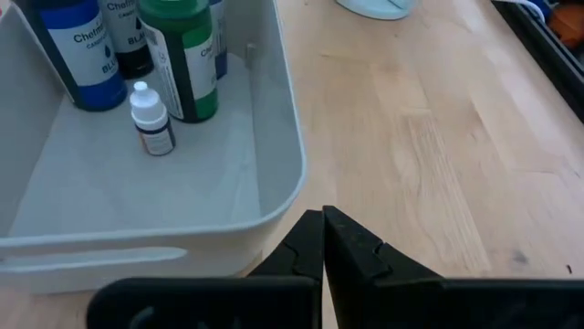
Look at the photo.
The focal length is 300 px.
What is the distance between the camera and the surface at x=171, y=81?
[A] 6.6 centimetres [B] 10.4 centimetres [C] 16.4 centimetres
[C] 16.4 centimetres
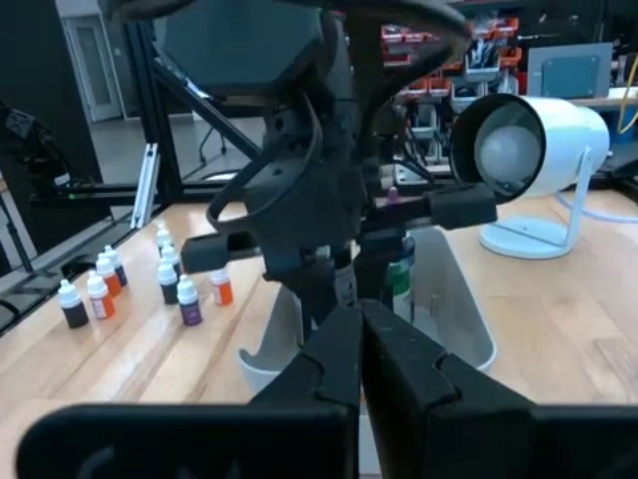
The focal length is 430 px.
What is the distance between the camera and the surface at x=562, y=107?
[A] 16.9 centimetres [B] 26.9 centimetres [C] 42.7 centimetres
[C] 42.7 centimetres
